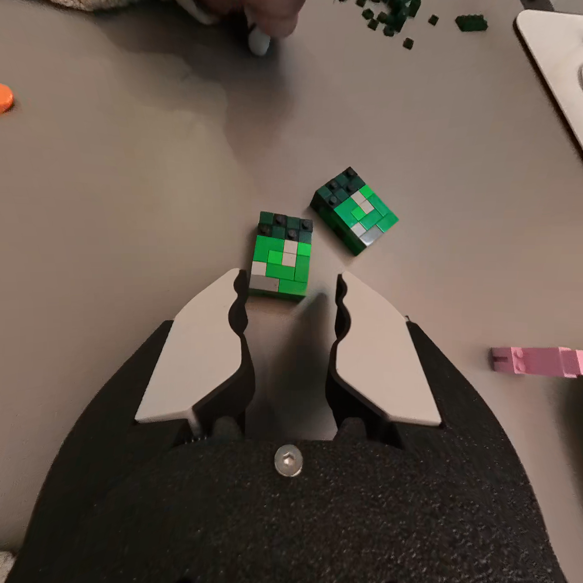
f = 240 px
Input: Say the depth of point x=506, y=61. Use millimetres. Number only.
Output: 249
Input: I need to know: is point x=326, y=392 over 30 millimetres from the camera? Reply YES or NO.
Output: YES
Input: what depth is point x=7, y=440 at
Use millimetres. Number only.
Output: 112
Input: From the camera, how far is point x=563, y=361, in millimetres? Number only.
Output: 134
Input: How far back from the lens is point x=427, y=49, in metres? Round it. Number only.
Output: 0.23
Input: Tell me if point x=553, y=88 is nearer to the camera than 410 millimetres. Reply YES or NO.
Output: YES
